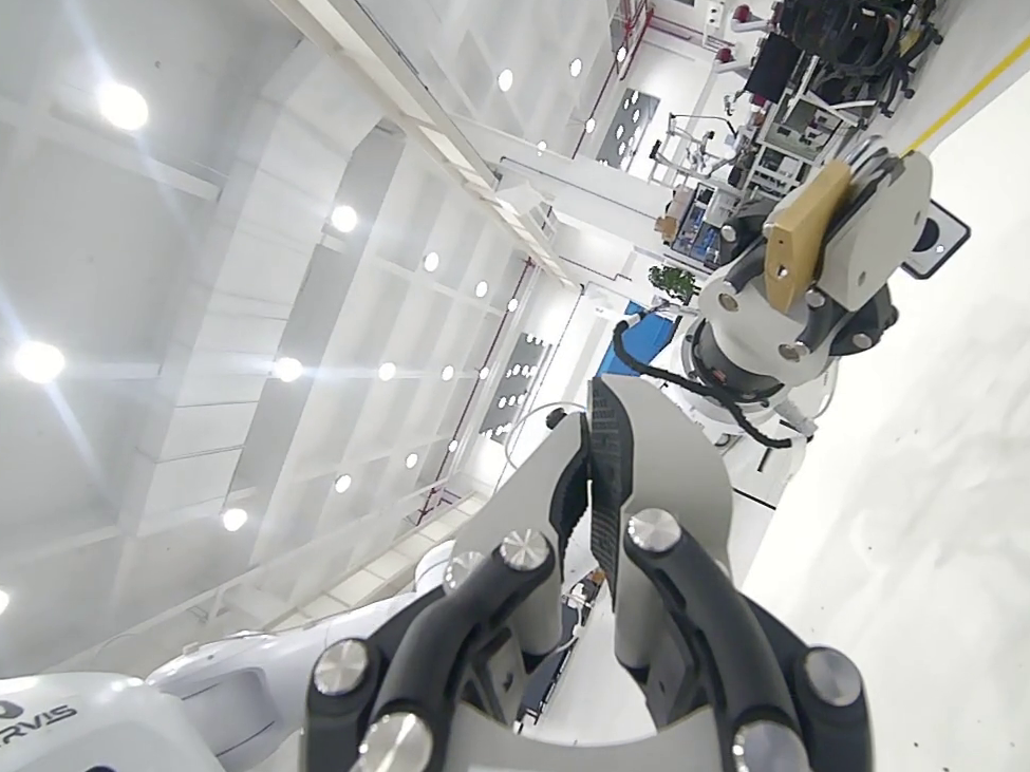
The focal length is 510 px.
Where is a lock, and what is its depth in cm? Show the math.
Pixel: (803, 234)
Edges: (770, 301), (821, 169)
Size in pixels = sqrt((821 - 770)**2 + (301 - 169)**2) = 142 px
Real size ~ 4.7 cm
Distance from the camera = focal length * real size / size in pixels = 510 * 4.7 / 142 = 16.9 cm
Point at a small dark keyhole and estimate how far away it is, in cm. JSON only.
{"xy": [781, 269], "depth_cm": 18.0}
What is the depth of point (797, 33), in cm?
345.1
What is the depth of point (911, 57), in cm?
323.5
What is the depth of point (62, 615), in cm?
316.3
